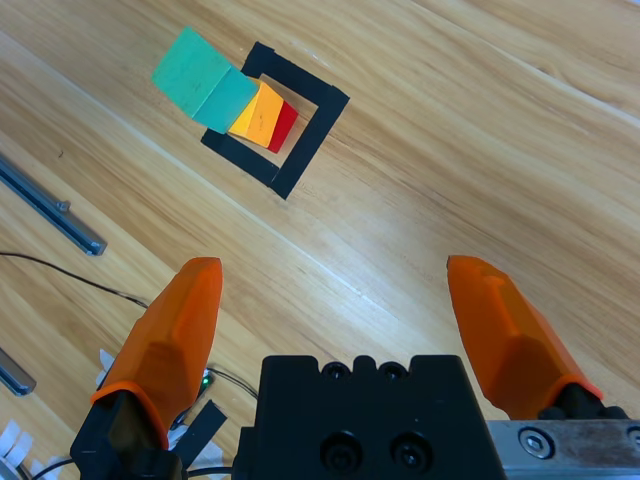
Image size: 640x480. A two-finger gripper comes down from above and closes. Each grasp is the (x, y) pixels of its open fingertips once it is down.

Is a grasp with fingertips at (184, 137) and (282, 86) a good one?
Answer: Yes

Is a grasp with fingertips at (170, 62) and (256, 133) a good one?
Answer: Yes

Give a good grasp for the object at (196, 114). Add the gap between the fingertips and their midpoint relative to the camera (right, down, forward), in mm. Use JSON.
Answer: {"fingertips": [[197, 137], [246, 50]], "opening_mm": 65, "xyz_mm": [-65, -101, 258]}

